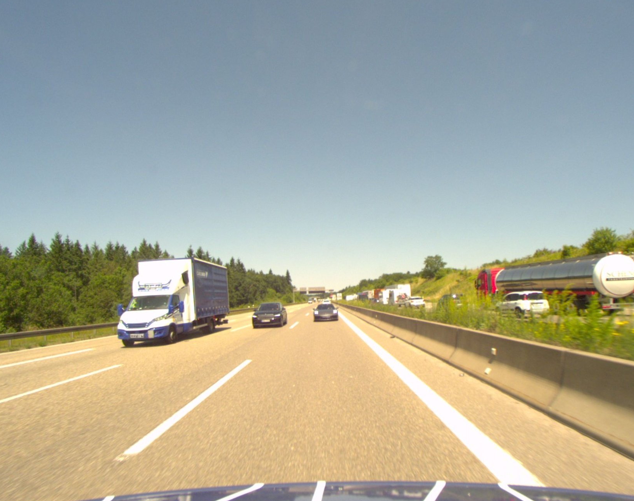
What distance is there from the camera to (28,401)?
248 inches

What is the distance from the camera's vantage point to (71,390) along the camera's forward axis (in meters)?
7.00

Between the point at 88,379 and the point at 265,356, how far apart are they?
4552 millimetres

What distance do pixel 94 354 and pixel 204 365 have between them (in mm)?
6725

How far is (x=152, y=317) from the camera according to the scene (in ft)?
46.1

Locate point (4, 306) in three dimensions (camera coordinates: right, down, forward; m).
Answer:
(-52.83, 9.70, 59.77)

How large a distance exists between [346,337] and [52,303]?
71299mm

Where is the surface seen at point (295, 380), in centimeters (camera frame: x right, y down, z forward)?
(-44, 274, 714)

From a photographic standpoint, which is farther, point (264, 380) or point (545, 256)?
point (545, 256)

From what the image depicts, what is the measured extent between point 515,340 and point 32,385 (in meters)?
10.4

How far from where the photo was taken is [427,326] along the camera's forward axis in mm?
10098

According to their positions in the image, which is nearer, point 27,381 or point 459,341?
point 459,341

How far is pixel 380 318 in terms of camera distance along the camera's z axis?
60.4ft

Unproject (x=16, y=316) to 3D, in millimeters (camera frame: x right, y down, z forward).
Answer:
(-53979, 12060, 63289)

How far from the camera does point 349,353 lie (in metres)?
10.6

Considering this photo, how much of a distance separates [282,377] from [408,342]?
5.58 metres

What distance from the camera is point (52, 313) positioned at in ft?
223

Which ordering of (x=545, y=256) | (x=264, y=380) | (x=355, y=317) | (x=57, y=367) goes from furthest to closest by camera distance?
(x=545, y=256) > (x=355, y=317) > (x=57, y=367) > (x=264, y=380)

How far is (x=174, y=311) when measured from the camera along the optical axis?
14.8 m

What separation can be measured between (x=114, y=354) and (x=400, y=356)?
10.5 m

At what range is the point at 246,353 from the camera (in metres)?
11.4

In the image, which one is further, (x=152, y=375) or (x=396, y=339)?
(x=396, y=339)

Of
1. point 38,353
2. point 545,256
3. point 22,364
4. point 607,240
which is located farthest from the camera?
point 545,256
